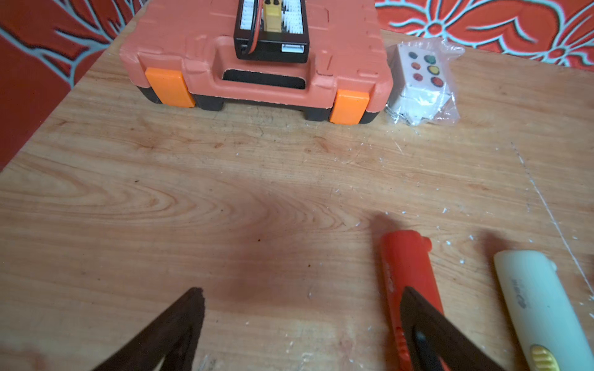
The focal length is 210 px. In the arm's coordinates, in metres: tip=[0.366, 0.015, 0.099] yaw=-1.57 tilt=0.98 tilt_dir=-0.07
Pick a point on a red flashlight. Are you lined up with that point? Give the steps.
Red flashlight: pixel (406, 263)
Going straight down, the gripper lands at: (290, 299)
Gap right in the picture ≈ 0.087 m
Gap up in the picture ≈ 0.022 m
Picture right, in the arm's axes = (cos(yaw), sin(yaw)) = (cos(-1.57), sin(-1.57)) = (0.001, -1.000)
Picture up, in the arm's axes = (-sin(yaw), cos(yaw)) = (1.000, 0.001)
Move = gap right · picture right + gap up · picture up = 0.087 · (0.001, -1.000) + 0.022 · (1.000, 0.001) = (0.022, -0.087) m
New position = tip + move = (0.366, 0.015) + (0.022, -0.087) = (0.388, -0.072) m
Length of the move = √(0.022² + (-0.087)²) = 0.090 m
Lined up (within 0.02 m)? 0.090 ≥ 0.02, so no
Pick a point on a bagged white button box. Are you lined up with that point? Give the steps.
Bagged white button box: pixel (421, 83)
Going straight down, the gripper lands at: (290, 299)
Gap right in the picture ≈ 0.144 m
Gap up in the picture ≈ 0.204 m
Picture right, in the arm's axes = (cos(yaw), sin(yaw)) = (cos(-1.57), sin(-1.57)) = (0.001, -1.000)
Picture up, in the arm's axes = (-sin(yaw), cos(yaw)) = (1.000, 0.001)
Move = gap right · picture right + gap up · picture up = 0.144 · (0.001, -1.000) + 0.204 · (1.000, 0.001) = (0.204, -0.144) m
New position = tip + move = (0.366, 0.015) + (0.204, -0.144) = (0.570, -0.129) m
Length of the move = √(0.204² + (-0.144)²) = 0.250 m
Lined up (within 0.02 m)? 0.250 ≥ 0.02, so no
